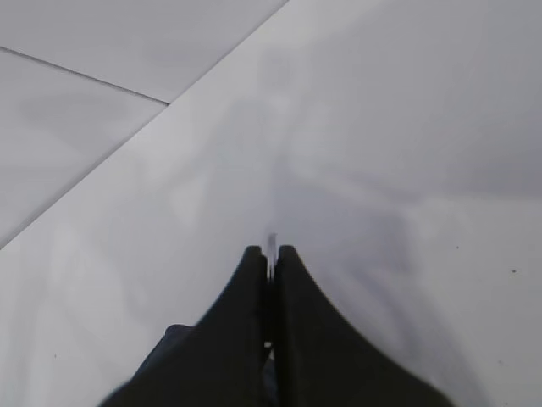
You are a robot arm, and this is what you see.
Prompt: Could you estimate how far the spot at (51, 311) is from the camera?
Response: Around 16.1 inches.

Prompt: Any idea how far the spot at (295, 21) is from the spot at (256, 347)?
Response: Around 8.5 inches.

Prompt: Based on this photo, what's the distance between the spot at (315, 100) and the spot at (289, 28)?
Response: Around 2.1 inches.

